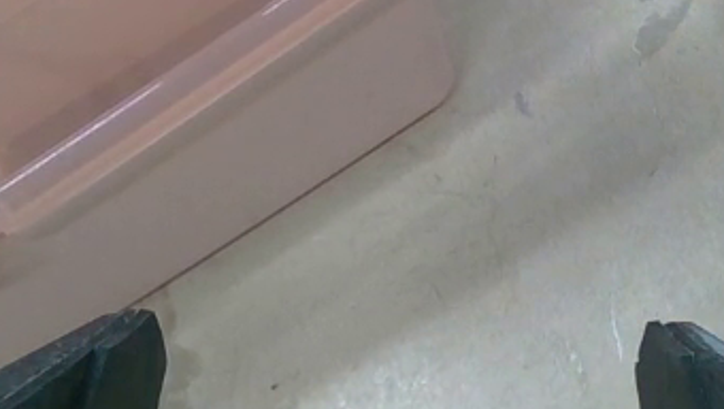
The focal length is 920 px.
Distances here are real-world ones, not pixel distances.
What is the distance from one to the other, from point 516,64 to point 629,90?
50mm

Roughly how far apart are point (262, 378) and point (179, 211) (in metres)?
0.075

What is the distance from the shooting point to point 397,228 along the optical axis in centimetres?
37.5

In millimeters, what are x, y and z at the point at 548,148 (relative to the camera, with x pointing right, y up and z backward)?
(76, 23, -366)

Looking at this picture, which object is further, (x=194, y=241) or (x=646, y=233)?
(x=194, y=241)

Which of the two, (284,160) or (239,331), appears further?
(239,331)

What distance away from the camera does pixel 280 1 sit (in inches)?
11.15

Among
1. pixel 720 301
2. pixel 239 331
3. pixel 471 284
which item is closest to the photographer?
pixel 720 301

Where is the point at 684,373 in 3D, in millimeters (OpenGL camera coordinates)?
(43, -23, -120)

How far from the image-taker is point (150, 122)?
294 mm

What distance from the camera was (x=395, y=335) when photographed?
35.7cm

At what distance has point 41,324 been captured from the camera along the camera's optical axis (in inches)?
14.72

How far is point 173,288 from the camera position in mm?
400

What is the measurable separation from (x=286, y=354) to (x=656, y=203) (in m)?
0.157

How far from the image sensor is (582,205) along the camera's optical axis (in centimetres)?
35.1

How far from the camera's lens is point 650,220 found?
13.35 inches

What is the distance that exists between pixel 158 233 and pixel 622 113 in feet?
0.615

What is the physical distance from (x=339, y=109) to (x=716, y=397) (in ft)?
0.819

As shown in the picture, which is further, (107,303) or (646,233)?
(107,303)

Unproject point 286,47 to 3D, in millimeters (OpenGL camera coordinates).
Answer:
(-23, 49, -291)

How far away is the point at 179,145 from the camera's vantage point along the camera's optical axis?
1.016 feet

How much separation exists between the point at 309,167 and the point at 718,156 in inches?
6.32

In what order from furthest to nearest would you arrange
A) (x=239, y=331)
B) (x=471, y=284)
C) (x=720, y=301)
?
(x=239, y=331) → (x=471, y=284) → (x=720, y=301)
